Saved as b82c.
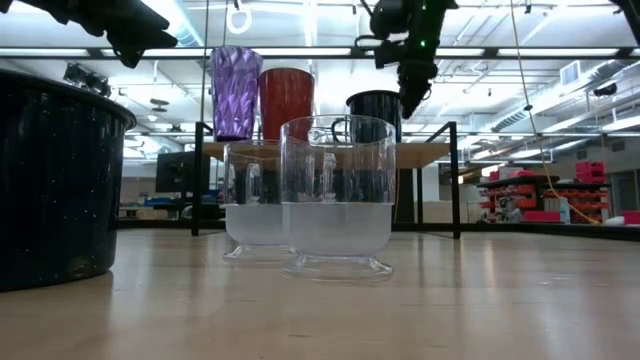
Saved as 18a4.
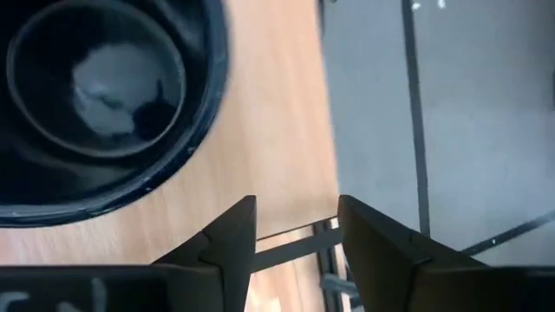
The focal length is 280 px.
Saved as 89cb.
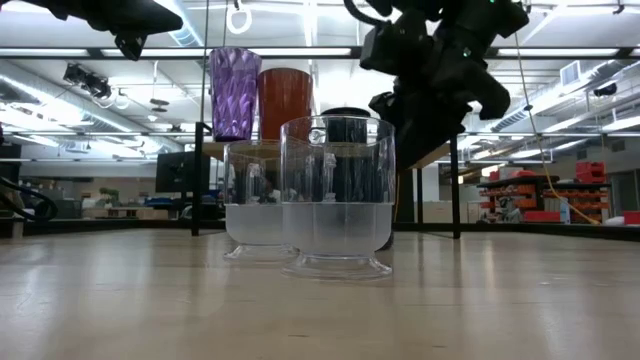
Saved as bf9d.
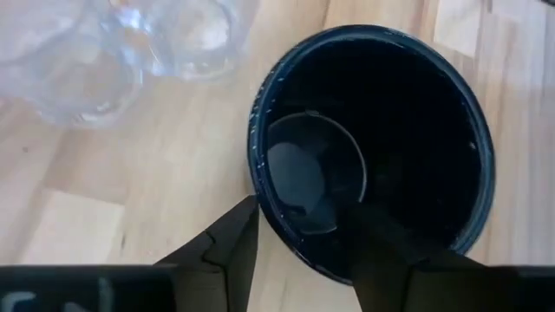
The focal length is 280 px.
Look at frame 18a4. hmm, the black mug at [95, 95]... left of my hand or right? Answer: My answer: left.
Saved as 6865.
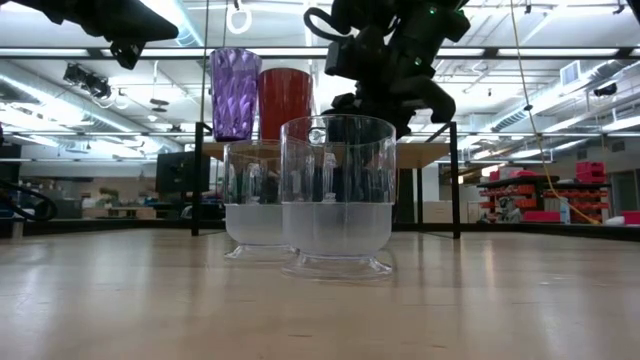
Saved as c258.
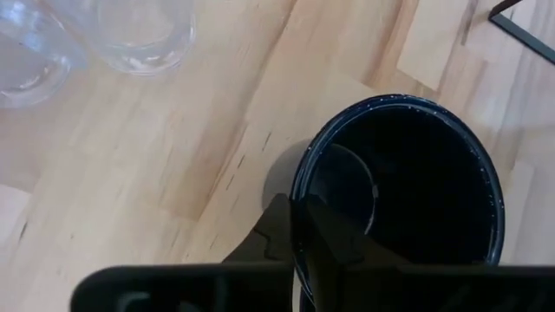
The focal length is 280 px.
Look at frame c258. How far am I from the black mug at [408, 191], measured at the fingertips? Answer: Roughly 76 millimeters.
